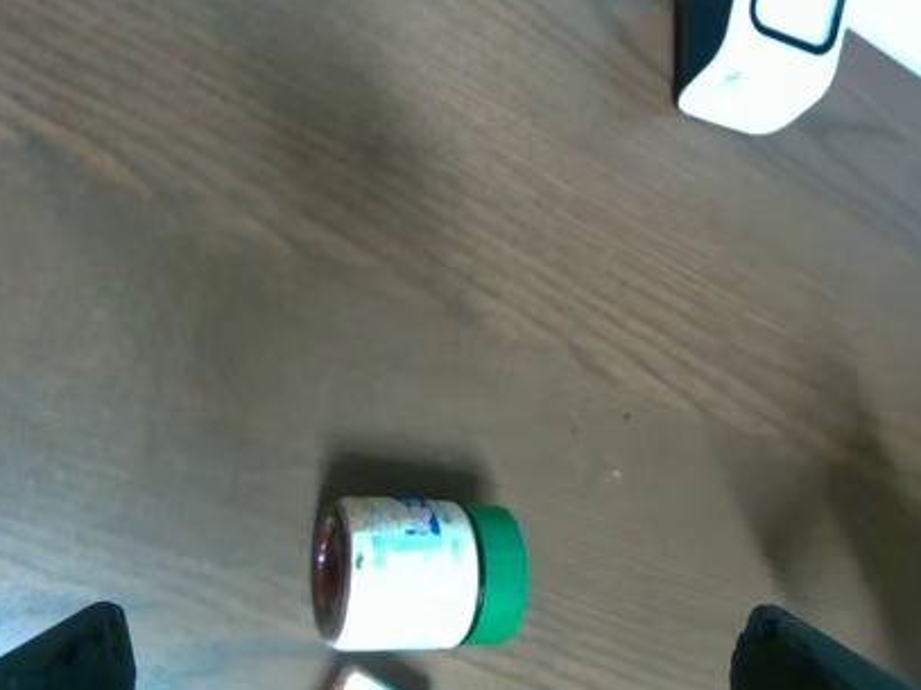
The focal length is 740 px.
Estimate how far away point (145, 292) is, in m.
0.34
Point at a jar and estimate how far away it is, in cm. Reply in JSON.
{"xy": [419, 562], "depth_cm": 30.9}
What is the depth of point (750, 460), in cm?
47.6
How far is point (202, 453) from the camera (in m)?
0.34
